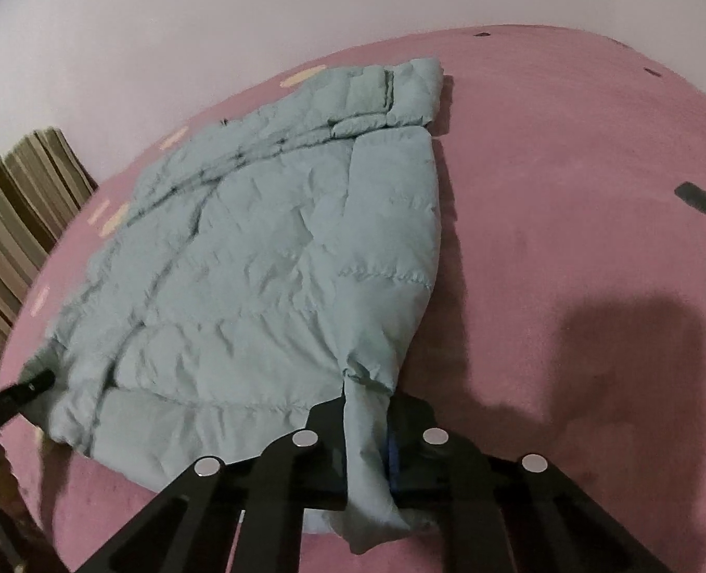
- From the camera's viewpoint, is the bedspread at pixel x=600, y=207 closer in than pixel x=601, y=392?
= nope
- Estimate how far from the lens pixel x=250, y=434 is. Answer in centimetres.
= 13.8
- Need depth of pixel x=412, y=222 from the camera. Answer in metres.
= 0.161
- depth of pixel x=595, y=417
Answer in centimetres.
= 9.1
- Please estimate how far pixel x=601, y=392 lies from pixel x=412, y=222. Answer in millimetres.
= 122
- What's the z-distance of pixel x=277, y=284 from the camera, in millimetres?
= 192
